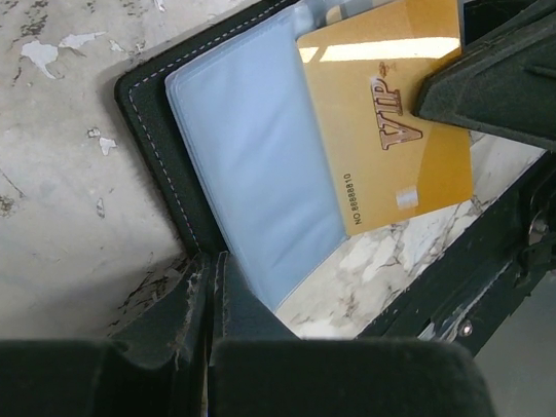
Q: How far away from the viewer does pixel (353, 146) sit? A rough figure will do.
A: Pixel (353, 146) sits about 0.17 metres away.
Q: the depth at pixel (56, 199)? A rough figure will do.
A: 0.11 metres or so.
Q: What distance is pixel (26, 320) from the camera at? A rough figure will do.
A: I'd say 0.12 metres.
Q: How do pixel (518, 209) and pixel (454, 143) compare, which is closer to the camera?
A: Pixel (454, 143).
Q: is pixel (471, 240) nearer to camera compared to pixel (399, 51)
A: no
